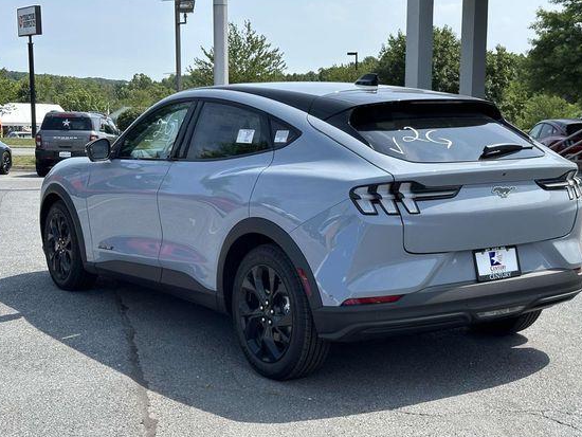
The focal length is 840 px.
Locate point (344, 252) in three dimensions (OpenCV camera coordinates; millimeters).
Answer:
(273, 173, 4302)

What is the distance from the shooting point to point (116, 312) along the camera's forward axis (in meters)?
6.52

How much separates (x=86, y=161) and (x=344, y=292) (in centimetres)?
336

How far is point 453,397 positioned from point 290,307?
1004 mm

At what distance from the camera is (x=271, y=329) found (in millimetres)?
4862

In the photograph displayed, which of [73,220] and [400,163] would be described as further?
[73,220]

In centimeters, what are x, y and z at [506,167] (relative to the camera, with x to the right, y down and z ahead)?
(119, -28, 463)

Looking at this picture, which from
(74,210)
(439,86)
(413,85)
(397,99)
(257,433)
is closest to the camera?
(257,433)

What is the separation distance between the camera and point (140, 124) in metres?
6.43

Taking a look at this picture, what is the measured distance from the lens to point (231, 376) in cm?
494

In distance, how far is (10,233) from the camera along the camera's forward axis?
10869 mm

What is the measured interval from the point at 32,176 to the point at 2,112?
1996 inches

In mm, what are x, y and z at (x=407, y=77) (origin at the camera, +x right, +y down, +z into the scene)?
(3997, -4811, 28708)

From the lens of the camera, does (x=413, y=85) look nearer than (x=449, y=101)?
No

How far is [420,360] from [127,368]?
179 cm

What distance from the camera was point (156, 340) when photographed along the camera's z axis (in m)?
5.73

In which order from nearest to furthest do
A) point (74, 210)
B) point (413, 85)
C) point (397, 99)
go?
1. point (397, 99)
2. point (74, 210)
3. point (413, 85)

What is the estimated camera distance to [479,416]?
424 cm

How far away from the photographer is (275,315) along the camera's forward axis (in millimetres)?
4802

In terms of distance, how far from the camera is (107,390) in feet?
15.3

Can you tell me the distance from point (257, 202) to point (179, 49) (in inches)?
898

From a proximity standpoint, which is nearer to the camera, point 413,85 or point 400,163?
point 400,163

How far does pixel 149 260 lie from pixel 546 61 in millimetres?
43234
